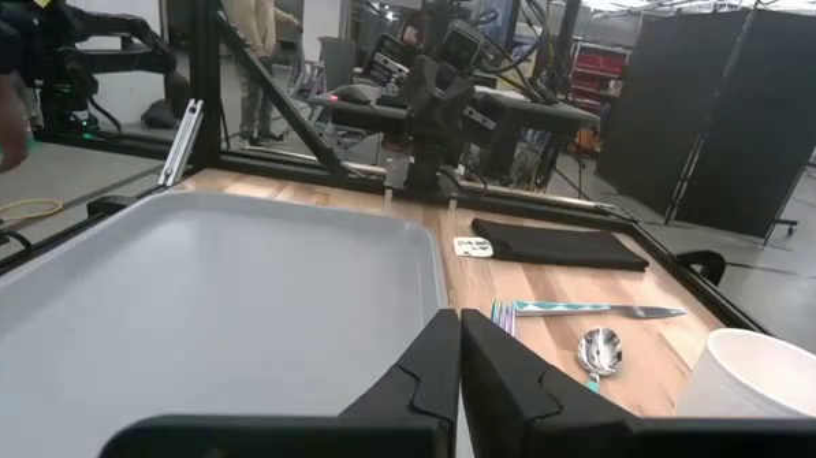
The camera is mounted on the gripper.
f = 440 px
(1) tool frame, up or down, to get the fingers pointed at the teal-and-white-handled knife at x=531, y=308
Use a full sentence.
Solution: For pointing at the teal-and-white-handled knife at x=531, y=308, the required vertical shift in the gripper's own frame is down.
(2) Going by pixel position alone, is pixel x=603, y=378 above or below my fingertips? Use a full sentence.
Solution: In the frame, pixel x=603, y=378 is below the fingertips.
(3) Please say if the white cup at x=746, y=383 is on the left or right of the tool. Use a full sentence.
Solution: Measured against the claw, the white cup at x=746, y=383 lies right.
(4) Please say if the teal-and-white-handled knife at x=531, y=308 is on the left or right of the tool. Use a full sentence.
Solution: Measured against the claw, the teal-and-white-handled knife at x=531, y=308 lies right.
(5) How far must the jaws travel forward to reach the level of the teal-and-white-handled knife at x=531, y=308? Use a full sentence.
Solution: The forward distance from the fingertips along the approach axis to the teal-and-white-handled knife at x=531, y=308 is 320 mm.
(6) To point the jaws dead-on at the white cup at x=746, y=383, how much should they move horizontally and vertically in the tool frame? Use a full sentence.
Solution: The sideways and vertical offset from the gripper's axis to the white cup at x=746, y=383 is 183 mm right and 108 mm down.
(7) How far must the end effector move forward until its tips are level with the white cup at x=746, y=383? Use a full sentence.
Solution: The remaining forward travel before the fingers are even with the white cup at x=746, y=383 is 116 mm.
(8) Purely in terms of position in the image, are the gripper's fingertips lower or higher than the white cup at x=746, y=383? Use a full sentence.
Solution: In the image, the gripper's fingertips appear higher than the white cup at x=746, y=383.
